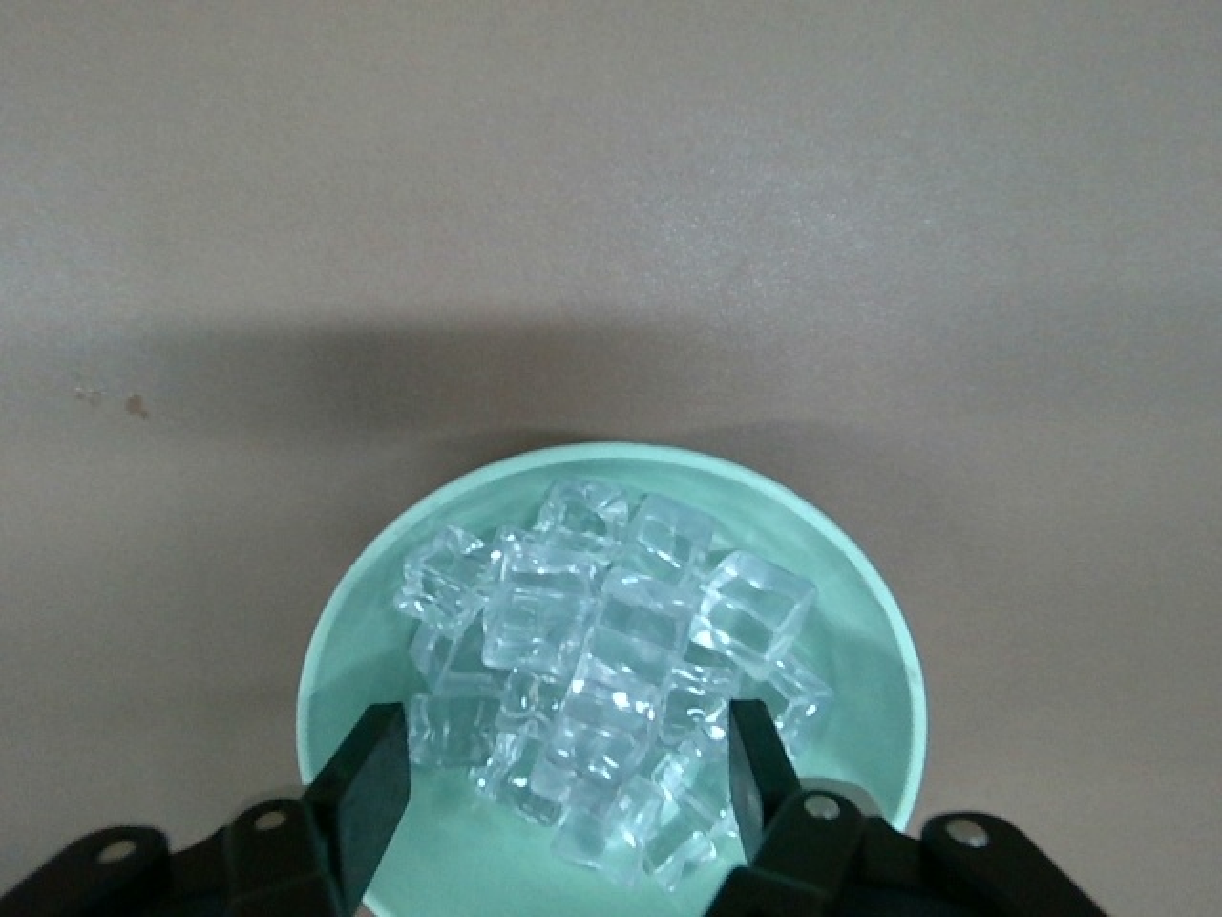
With the ice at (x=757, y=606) as the goal, is the required motion of the green bowl at (x=464, y=854) to the left or to the right in the image? -> right
With the ice as the reference, is the green bowl at (x=464, y=854) down or up on screen? -> down
The ice narrower than 1.3 cm? -> No.
